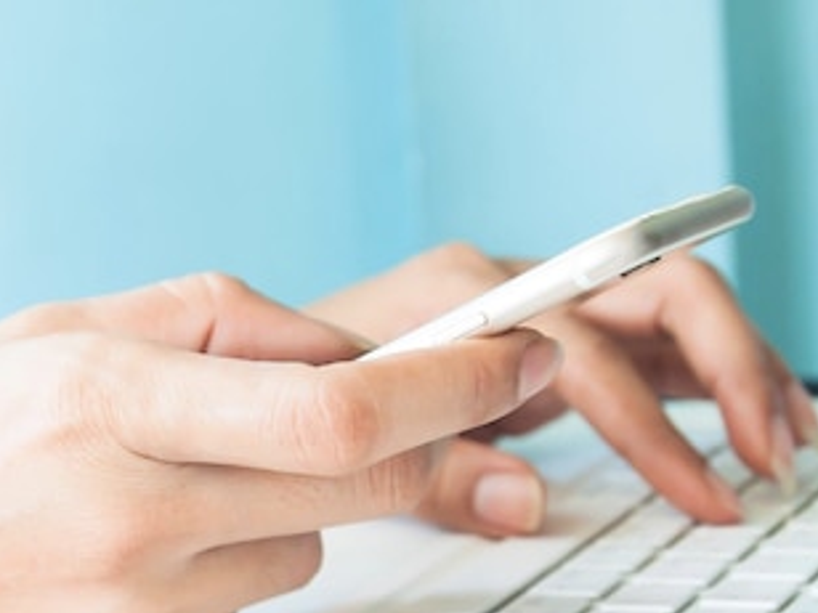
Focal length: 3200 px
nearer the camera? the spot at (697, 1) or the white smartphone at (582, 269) the white smartphone at (582, 269)
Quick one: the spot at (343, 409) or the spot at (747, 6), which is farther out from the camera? the spot at (747, 6)
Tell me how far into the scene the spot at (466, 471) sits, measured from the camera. 83.3cm
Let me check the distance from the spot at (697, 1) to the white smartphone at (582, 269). 63.1cm
